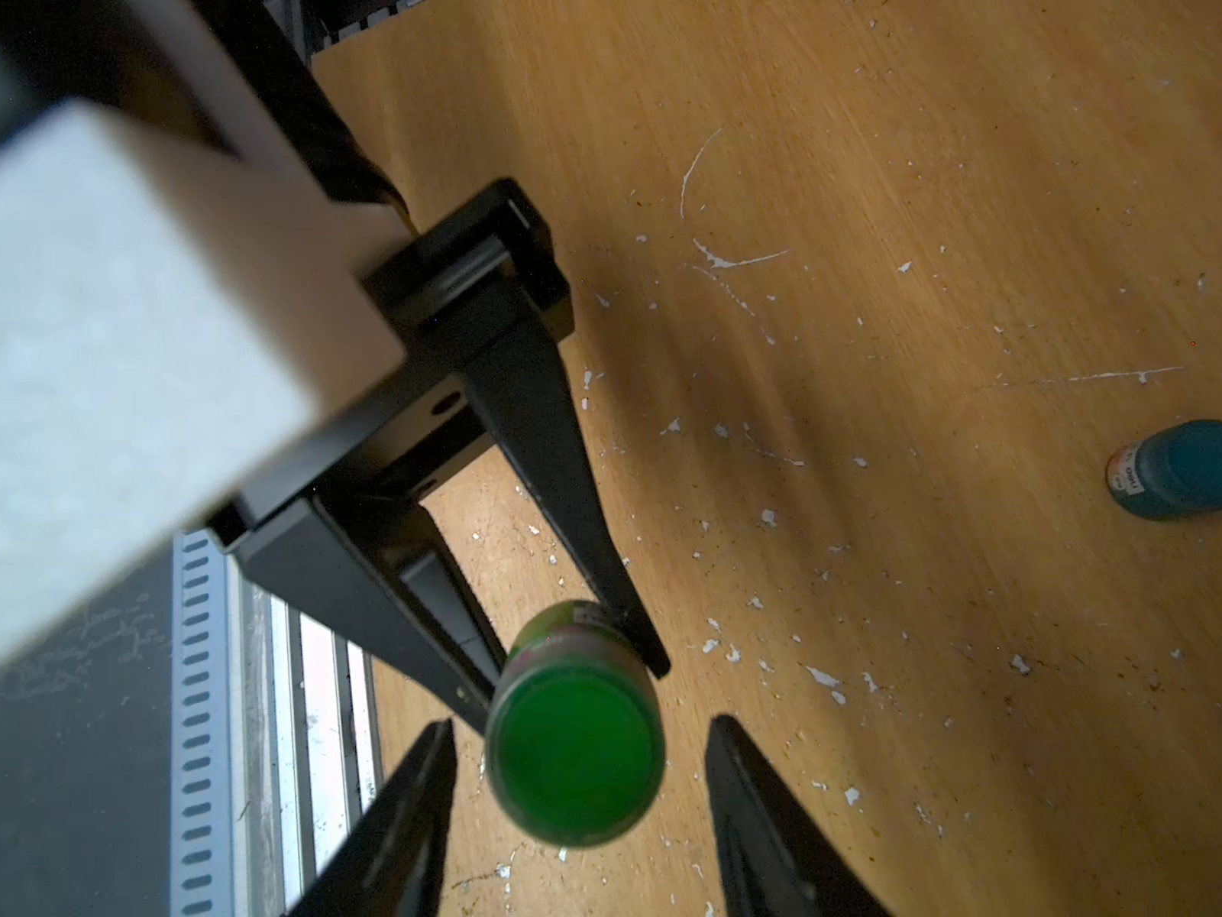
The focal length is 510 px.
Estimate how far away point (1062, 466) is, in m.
0.24
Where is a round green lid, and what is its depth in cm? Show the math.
Pixel: (575, 743)
Opposite edges: (575, 665), (575, 845)
Apparent size = 845 - 665 = 180 px
Actual size ≈ 2.9 cm
Distance = focal length * actual size / apparent size = 510 * 2.9 / 180 = 8.2 cm
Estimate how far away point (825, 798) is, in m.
0.23
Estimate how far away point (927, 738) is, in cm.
22.6
